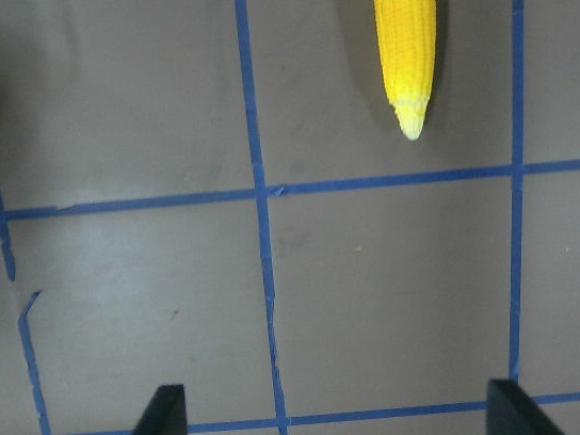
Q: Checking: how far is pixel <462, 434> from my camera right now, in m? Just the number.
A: 0.517
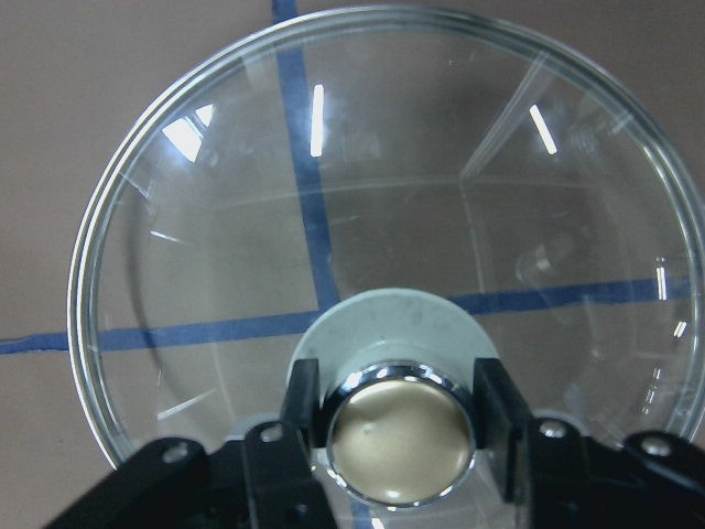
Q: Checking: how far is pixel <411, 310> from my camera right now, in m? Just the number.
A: 0.158
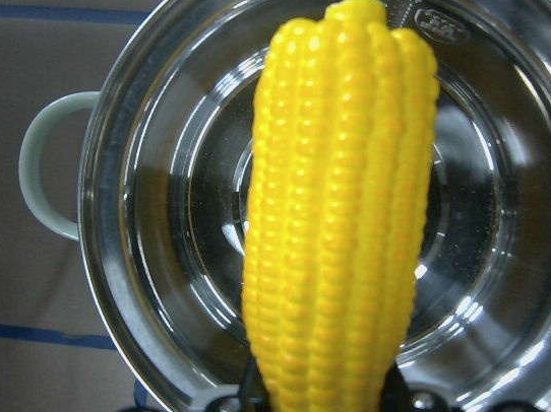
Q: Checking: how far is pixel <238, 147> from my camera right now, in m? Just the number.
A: 0.293
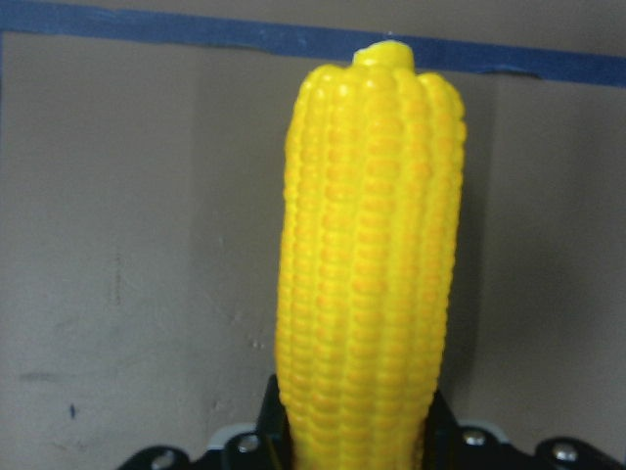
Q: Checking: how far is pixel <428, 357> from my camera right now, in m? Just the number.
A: 0.115
